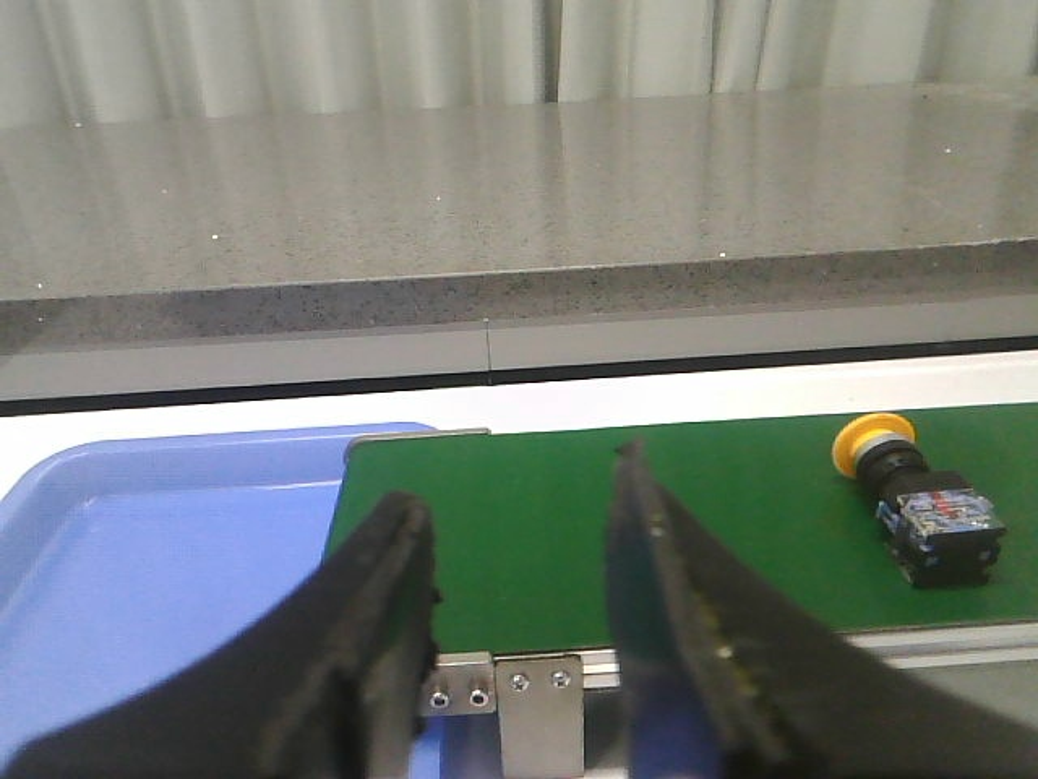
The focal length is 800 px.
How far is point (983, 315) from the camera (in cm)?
61.6
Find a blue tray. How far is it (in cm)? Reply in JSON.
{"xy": [150, 547], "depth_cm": 46.3}
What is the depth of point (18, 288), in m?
0.573
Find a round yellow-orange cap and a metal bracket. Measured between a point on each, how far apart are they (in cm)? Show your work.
Round yellow-orange cap: pixel (860, 430), depth: about 39.5 cm
Metal bracket: pixel (539, 685), depth: about 31.2 cm
Gap in the image plane: about 18.4 cm
Depth gap = 39.5 - 31.2 = 8.3 cm
Distance = sqrt(gap in the image plane^2 + depth gap^2) = sqrt(18.4^2 + 8.3^2) = 20.2 cm
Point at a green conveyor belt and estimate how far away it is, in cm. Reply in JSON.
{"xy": [521, 502], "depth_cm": 38.5}
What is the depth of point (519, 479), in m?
0.401
